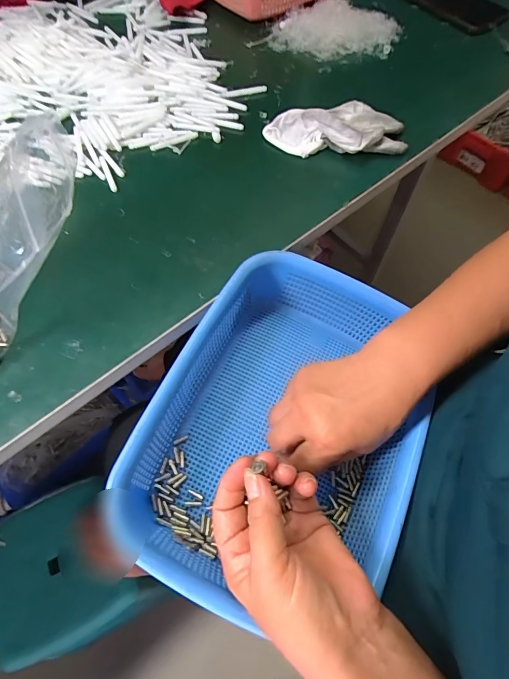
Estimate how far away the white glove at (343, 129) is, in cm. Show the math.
Edge pixels: (261, 132), (403, 126)
Actual span ≈ 15.9 cm
Span in pixels = √((403 - 261)² + (132 - 126)²) = 142 px
Focal length ≈ 380 px
Distance = focal length × actual span / span in pixels = 380 × 15.9 / 142 = 42.5 cm
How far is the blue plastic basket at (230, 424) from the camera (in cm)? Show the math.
Edge pixels: (380, 291), (203, 609)
Actual span ≈ 32.2 cm
Span in pixels = √((380 - 203)² + (609 - 291)²) = 364 px
Distance = focal length × actual span / span in pixels = 380 × 32.2 / 364 = 33.6 cm
